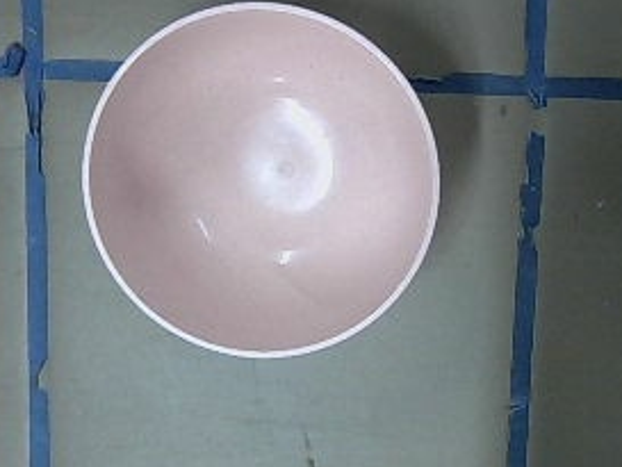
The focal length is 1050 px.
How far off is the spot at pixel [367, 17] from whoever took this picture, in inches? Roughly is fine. approximately 19 inches
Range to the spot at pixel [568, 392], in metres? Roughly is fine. approximately 0.51 metres
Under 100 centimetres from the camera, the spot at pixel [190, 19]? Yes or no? yes
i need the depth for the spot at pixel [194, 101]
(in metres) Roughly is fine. approximately 0.49 metres
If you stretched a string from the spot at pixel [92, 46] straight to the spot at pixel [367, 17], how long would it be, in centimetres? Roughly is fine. approximately 13 centimetres
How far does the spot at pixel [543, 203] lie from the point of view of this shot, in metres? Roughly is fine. approximately 0.50 metres
